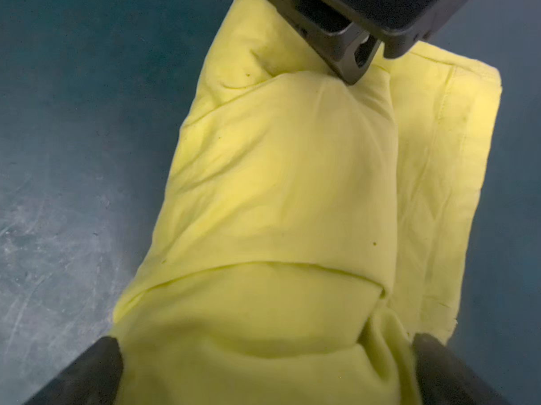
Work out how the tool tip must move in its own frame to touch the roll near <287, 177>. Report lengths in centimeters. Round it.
right 1; up 3; forward 5

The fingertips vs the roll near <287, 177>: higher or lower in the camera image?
lower

